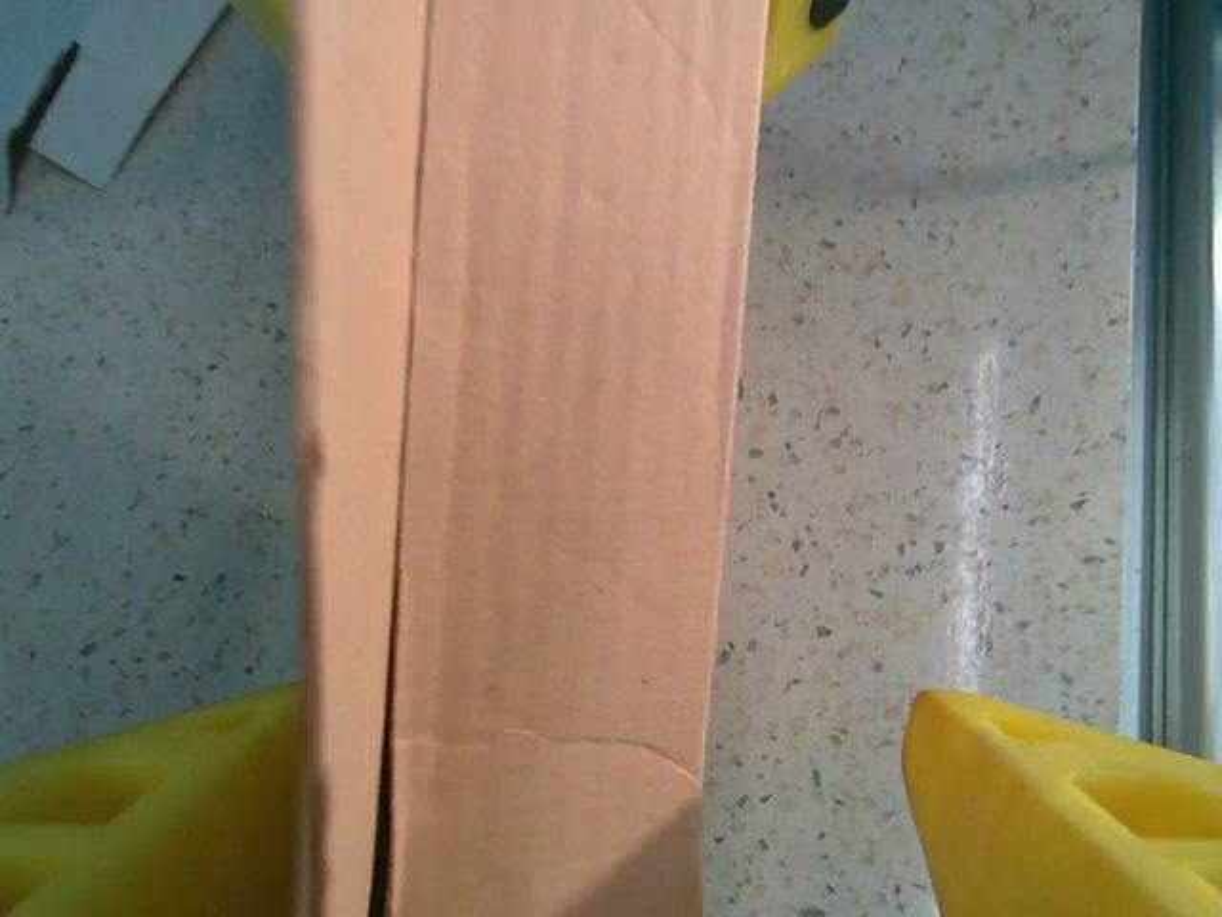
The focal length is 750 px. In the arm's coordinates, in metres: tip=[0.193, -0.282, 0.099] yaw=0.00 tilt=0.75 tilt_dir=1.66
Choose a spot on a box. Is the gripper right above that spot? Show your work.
Box: at (527, 172)
Where the gripper would land: (621, 730)
Error right in the image: about -0.003 m
Error up in the image: about 0.047 m
Image right, in the arm's axes = (cos(yaw), sin(yaw)) = (cos(0.00), sin(0.00)) = (1.000, 0.000)
Image up, in the arm's axes = (-sin(yaw), cos(yaw)) = (0.000, 1.000)
Move = error right * image right + error up * image up = -0.003 * (1.000, 0.000) + 0.047 * (0.000, 1.000) = (-0.003, 0.047) m
Target = tip + move = (0.193, -0.282) + (-0.003, 0.047) = (0.190, -0.235) m
Distance to move = sqrt((-0.003)^2 + 0.047^2) = 0.047 m
Lined up (within 0.02 m)? 0.047 >= 0.02, so no
